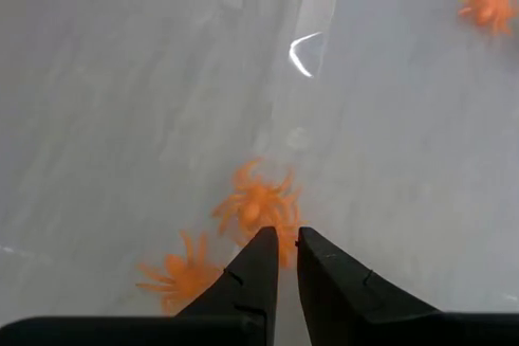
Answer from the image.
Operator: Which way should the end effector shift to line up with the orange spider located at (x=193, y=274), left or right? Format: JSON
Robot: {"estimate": "left"}
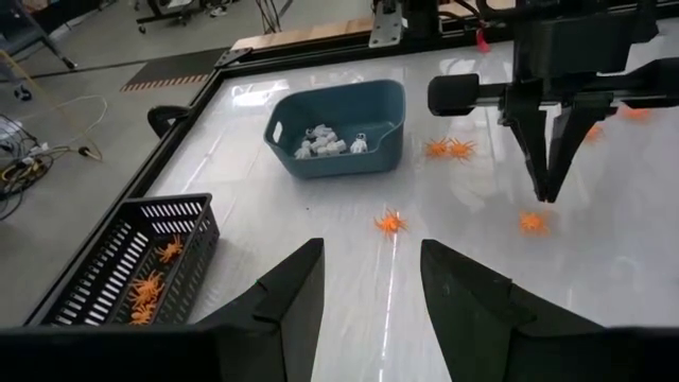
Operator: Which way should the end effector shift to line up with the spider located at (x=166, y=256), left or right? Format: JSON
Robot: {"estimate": "left"}
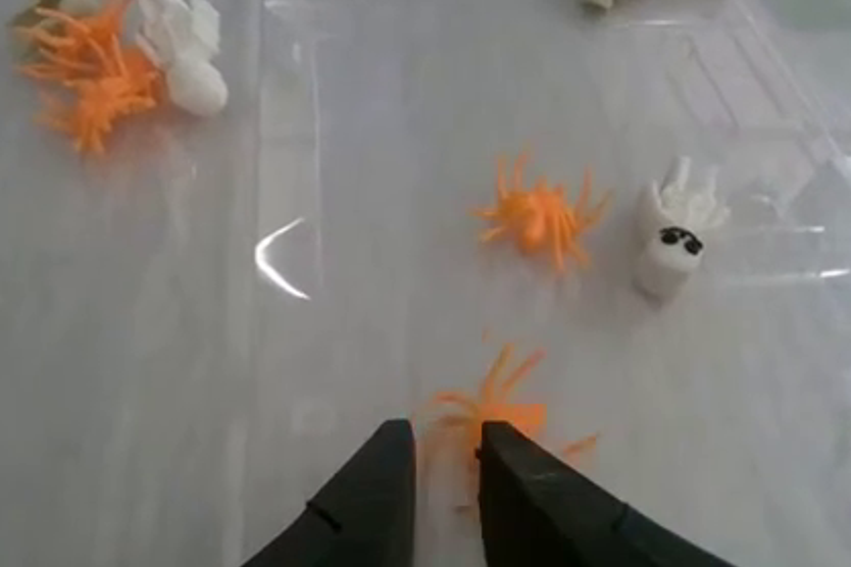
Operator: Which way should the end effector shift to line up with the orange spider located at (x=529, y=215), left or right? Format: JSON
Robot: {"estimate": "right"}
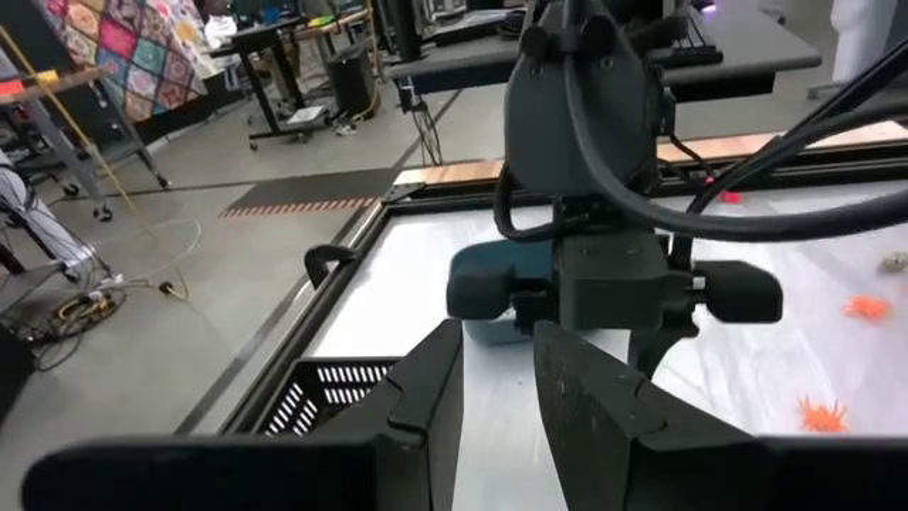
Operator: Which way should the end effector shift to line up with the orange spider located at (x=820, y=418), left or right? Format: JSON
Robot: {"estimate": "right"}
